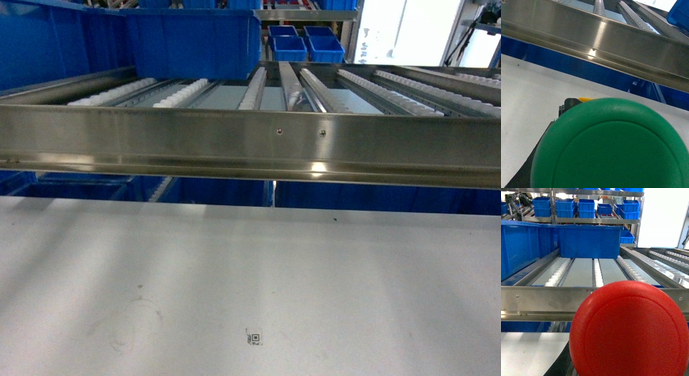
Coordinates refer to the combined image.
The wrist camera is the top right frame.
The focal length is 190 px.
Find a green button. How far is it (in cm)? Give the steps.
Pixel: (614, 153)
Edge pixels: (537, 146), (685, 146)
Size in pixels = 685 - 537 = 148 px
Real size ≈ 5.2 cm
Distance from the camera = focal length * real size / size in pixels = 190 * 5.2 / 148 = 6.7 cm
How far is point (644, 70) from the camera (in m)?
0.42
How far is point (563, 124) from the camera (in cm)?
6.6
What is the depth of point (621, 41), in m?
0.39
